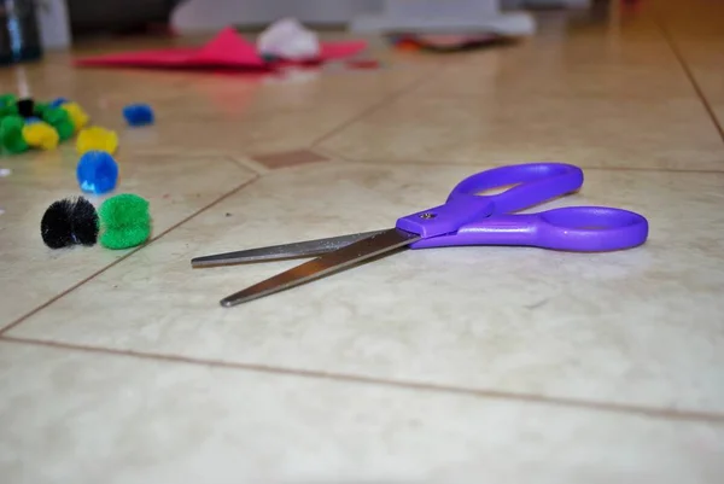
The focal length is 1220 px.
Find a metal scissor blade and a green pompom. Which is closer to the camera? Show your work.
Metal scissor blade: at (325, 264), depth ~ 48.7 cm
Green pompom: at (124, 221), depth ~ 54.0 cm
Compare the depths: 48.7 < 54.0
Closer: metal scissor blade
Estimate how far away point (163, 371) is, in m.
0.437
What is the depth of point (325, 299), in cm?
48.1
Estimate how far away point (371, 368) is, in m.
0.435
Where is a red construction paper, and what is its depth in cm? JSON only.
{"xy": [212, 56], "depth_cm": 116.9}
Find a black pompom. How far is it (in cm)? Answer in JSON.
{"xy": [69, 223], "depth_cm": 53.9}
